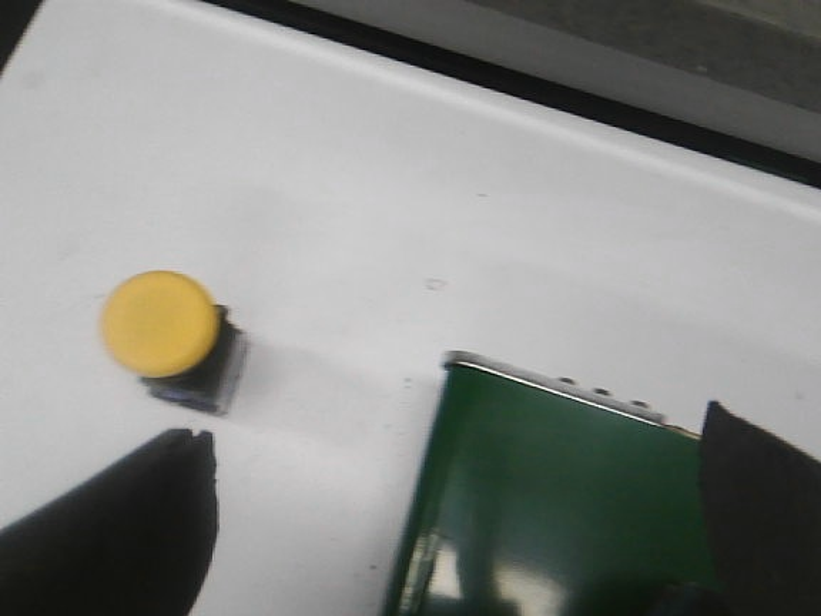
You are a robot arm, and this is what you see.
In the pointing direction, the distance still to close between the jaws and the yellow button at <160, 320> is 13.0 centimeters.
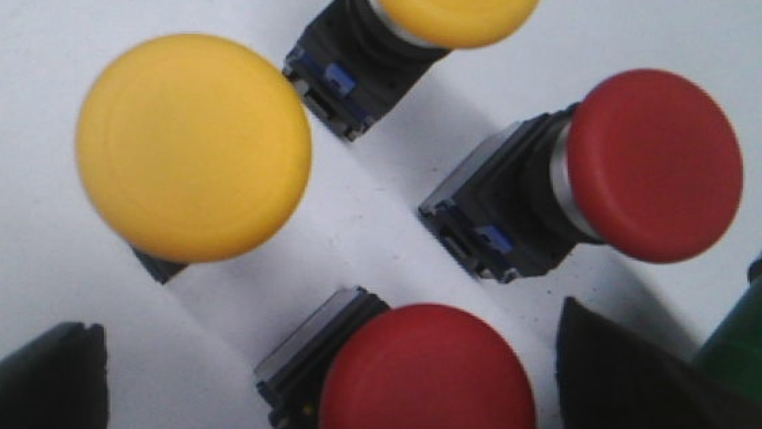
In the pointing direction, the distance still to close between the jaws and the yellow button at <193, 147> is 0.7 centimeters.
